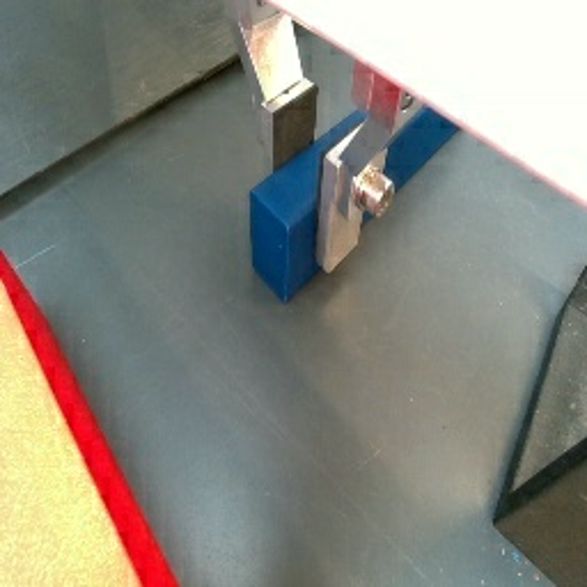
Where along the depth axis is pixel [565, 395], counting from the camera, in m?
0.122
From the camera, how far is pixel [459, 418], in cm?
12.4
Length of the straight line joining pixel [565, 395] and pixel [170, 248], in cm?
15.6
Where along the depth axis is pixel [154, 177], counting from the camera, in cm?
18.1
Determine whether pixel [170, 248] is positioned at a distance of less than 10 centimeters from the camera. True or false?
false
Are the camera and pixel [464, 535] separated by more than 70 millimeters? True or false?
true
